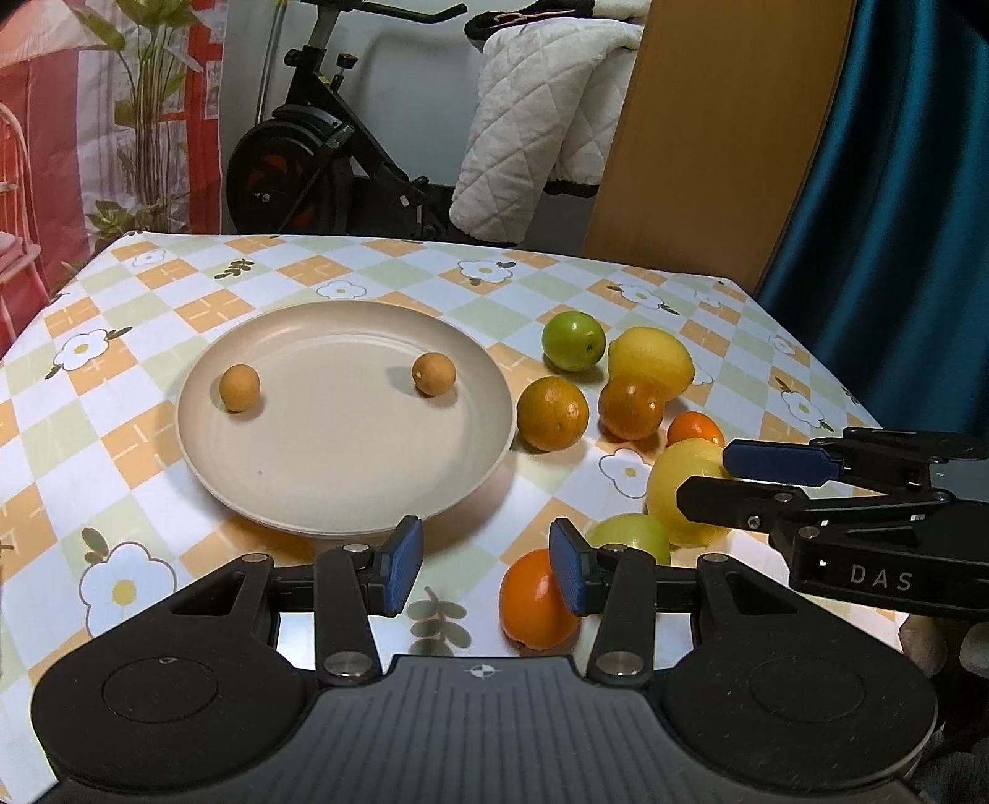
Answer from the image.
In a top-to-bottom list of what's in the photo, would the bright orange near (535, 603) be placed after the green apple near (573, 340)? yes
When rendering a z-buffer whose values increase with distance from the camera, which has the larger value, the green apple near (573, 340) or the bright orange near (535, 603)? the green apple
